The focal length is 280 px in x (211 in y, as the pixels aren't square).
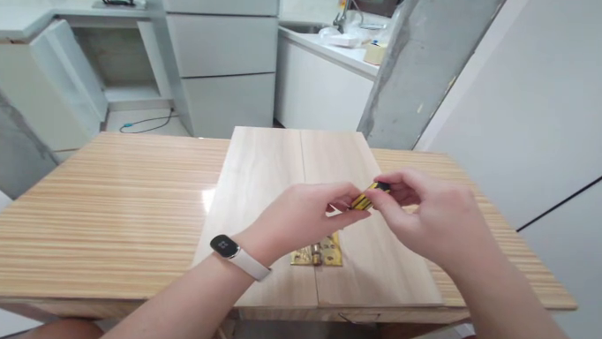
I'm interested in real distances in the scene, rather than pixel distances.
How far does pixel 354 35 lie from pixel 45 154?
4.206 ft

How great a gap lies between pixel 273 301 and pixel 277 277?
0.128ft

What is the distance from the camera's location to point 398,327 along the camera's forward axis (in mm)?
938

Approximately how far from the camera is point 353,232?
1.434ft

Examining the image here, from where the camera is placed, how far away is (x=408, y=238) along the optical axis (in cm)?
24.7

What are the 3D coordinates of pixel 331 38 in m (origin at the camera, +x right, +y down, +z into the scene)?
(0.130, -0.739, 1.243)

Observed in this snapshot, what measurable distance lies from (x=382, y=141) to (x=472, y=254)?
0.77 meters

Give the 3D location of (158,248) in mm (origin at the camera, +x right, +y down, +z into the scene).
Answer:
(-205, 150, 381)

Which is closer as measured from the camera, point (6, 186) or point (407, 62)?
point (6, 186)

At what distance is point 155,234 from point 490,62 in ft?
2.67

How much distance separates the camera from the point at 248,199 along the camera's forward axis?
1.594ft

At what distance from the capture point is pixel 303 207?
282 mm

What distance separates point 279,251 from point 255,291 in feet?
0.41

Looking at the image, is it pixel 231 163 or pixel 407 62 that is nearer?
pixel 231 163

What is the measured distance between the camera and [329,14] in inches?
80.90

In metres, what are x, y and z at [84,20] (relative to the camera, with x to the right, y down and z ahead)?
(-1.268, -1.147, 1.671)

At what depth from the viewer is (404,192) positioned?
11.90 inches

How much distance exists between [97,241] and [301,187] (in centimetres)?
32.7

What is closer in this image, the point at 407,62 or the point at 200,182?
the point at 200,182

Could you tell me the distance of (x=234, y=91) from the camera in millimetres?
1587

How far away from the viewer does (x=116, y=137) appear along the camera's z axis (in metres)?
0.64
